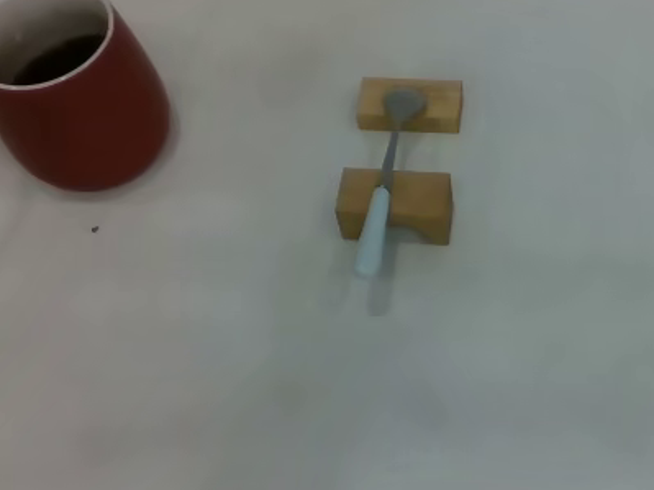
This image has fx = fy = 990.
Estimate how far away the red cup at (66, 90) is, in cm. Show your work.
Real span ≈ 9.7 cm
Opposite edges: (17, 158), (120, 17)
Span in pixels = √((120 − 17)² + (158 − 17)²) = 175 px
Distance from the camera = focal length × real span / span in pixels = 990 × 9.7 / 175 = 54.9 cm
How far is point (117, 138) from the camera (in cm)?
54.5
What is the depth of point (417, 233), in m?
0.56
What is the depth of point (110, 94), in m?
0.53
